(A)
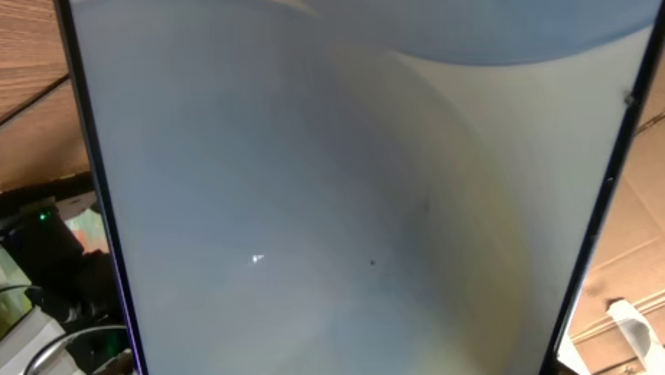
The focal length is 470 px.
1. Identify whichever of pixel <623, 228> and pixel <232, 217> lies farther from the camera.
pixel <623, 228>
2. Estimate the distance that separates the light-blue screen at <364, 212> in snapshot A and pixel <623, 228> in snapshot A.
93.1 centimetres
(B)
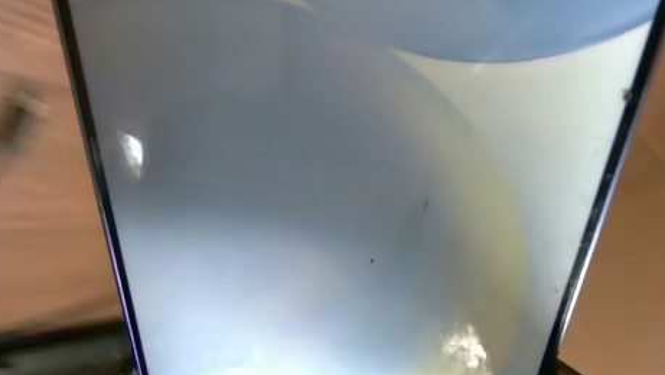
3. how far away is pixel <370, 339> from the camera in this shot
7.9 centimetres
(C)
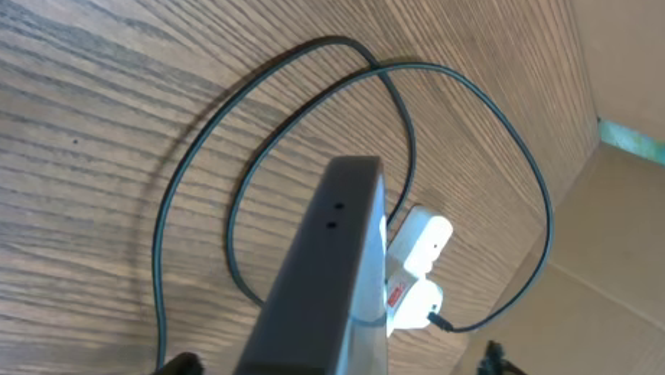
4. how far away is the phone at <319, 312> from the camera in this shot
8.1 centimetres
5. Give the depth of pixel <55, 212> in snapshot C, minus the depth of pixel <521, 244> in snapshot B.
15.4 centimetres
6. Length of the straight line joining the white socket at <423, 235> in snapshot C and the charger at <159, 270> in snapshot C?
24.1 centimetres
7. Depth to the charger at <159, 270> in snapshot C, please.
27.0 centimetres
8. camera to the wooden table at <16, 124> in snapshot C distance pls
20.0 centimetres
